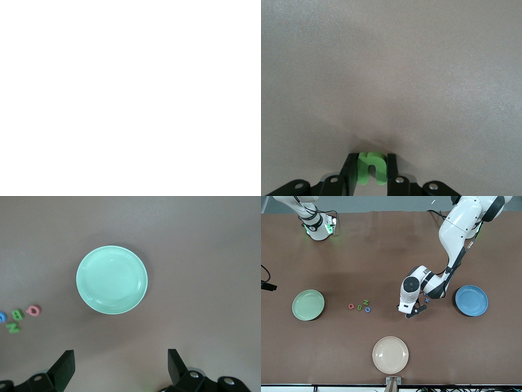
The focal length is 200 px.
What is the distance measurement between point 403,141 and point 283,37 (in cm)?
11.9

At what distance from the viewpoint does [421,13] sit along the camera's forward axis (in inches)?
5.51

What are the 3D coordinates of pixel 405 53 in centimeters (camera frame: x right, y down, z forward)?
(1.0, -3.3, 14.4)

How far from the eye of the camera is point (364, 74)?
14.5 cm

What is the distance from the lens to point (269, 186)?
157 mm

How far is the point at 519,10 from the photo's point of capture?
5.57 inches

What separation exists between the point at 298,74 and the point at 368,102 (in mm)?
57

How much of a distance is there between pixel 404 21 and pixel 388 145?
0.306 feet

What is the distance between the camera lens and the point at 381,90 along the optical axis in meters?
0.15

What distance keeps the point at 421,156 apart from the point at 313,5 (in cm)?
13.9

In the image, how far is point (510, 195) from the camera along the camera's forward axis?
6.38 inches

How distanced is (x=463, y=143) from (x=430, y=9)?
103 millimetres

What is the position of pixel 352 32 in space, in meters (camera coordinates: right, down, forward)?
(-0.028, -0.047, 0.141)

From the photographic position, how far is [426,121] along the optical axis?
0.15 m

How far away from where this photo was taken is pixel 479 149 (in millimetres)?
156

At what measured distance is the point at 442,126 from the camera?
15.2 centimetres

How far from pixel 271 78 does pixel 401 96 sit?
0.328 feet

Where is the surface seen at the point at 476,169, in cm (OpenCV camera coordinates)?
(6.8, 5.7, 15.8)
